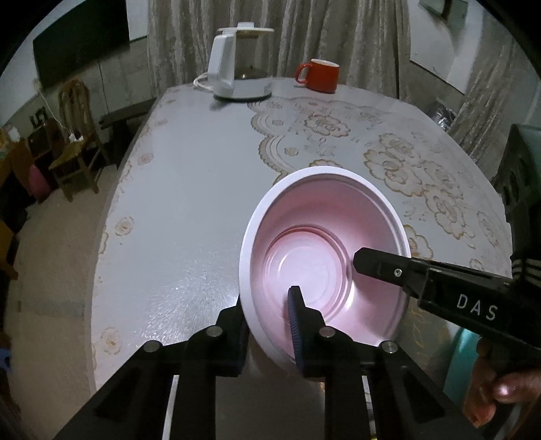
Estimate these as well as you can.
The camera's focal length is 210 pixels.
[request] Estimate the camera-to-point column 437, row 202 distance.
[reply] 25.5 centimetres.
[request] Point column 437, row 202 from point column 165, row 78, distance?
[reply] 179.4 centimetres.
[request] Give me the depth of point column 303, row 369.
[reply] 6.4 centimetres.
